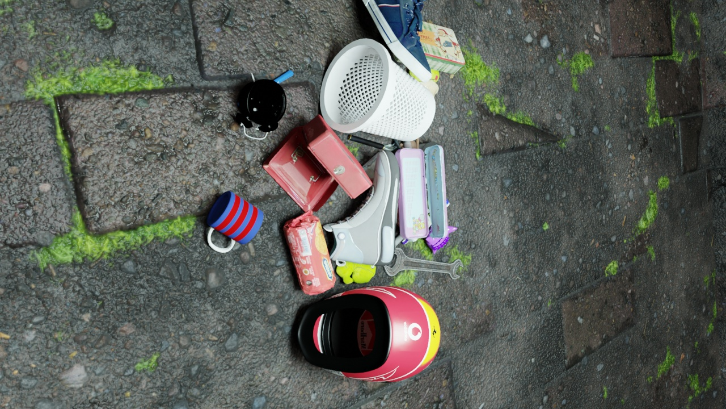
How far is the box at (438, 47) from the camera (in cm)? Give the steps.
Edge pixels: (431, 23), (451, 73)
Actual size ≈ 13.1 cm
Size in pixels = √((451 - 431)² + (73 - 23)²) = 54 px
Focal length ≈ 520 px
Distance from the camera = focal length × actual size / size in pixels = 520 × 13.1 / 54 = 126.1 cm
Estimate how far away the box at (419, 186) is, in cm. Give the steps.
Edge pixels: (426, 144), (432, 237)
Actual size ≈ 21.5 cm
Size in pixels = √((432 - 426)² + (237 - 144)²) = 93 px
Distance from the camera = focal length × actual size / size in pixels = 520 × 21.5 / 93 = 120.2 cm
